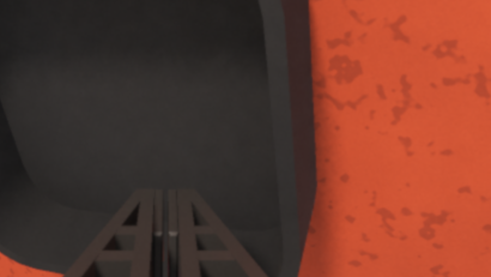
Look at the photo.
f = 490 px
To line the gripper up with the spot at 95,43, it should move 2.0 cm to the left and 3.6 cm up.
The off-center distance of the tray at 115,72 from the gripper centerline is 1.5 cm to the left.
To center the spot at 125,128 on the tool axis, the gripper moves 1.3 cm to the left and 0.9 cm up.
Looking down the gripper's axis, the fingertips are behind the tray at 115,72 by 3.9 cm.
Counting only the direction the gripper points, the spot at 125,128 is ahead of the jaw tips by 4.2 cm.
In the camera picture, the vertical way to aim at the tray at 115,72 is up.
